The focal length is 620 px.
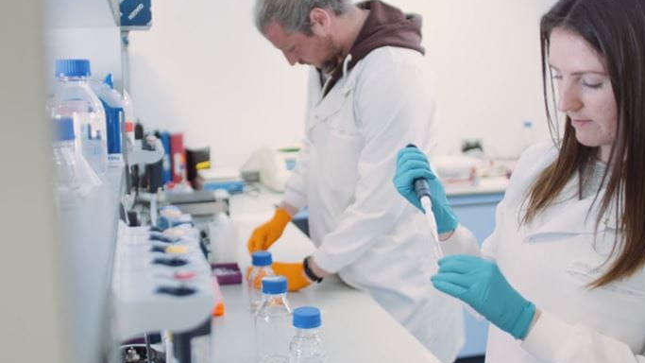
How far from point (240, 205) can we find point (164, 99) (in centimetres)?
86

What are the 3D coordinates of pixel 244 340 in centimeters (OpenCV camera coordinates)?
(-20, 40, 154)

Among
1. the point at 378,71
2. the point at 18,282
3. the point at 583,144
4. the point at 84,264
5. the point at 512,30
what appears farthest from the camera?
the point at 512,30

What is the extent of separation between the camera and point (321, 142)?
2136 mm

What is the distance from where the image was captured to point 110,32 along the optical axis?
1835mm

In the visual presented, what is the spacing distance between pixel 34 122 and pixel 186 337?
814 millimetres

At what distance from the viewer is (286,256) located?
7.40 ft

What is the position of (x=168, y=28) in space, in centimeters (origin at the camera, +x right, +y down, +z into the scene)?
(-87, -86, 343)

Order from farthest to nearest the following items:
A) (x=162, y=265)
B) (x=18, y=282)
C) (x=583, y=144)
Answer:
(x=583, y=144), (x=162, y=265), (x=18, y=282)

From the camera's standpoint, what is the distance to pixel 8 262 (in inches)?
14.8

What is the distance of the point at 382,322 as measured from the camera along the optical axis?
1.65m

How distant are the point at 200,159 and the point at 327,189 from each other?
4.92 feet

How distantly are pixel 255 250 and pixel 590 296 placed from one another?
1316mm

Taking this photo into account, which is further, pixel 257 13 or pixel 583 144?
pixel 257 13

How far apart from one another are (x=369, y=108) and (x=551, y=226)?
0.76 m

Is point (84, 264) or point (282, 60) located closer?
point (84, 264)

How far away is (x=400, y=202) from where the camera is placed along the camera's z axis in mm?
1901

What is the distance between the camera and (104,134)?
122cm

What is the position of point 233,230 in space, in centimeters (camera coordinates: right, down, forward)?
(-30, 16, 207)

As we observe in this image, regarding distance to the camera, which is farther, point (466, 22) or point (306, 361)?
point (466, 22)

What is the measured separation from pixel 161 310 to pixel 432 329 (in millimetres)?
1640

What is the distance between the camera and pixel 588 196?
1268mm

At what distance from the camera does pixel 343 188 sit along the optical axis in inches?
80.8
